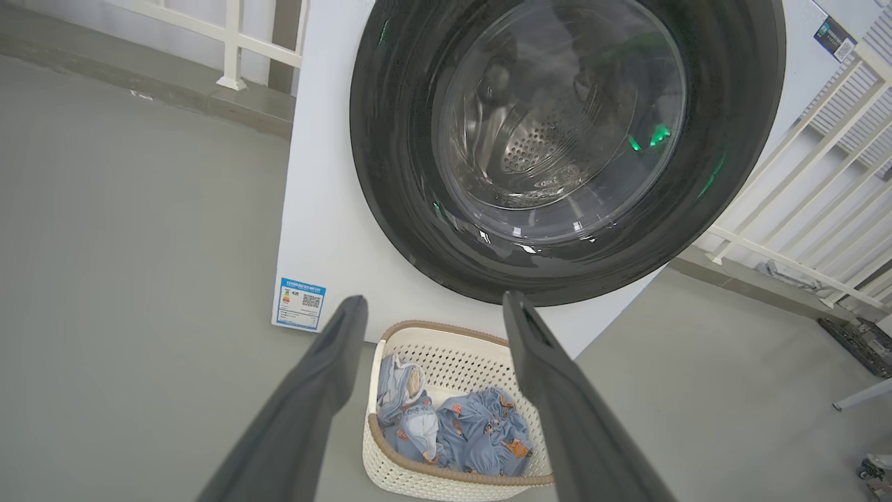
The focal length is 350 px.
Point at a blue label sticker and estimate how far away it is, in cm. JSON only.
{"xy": [302, 297], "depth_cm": 53.7}
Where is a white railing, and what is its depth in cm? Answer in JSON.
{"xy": [227, 33], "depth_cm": 104.5}
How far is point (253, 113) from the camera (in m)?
1.07
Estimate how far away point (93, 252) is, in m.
0.56
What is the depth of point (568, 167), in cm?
48.7
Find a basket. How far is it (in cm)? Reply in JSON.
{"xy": [463, 356], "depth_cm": 59.7}
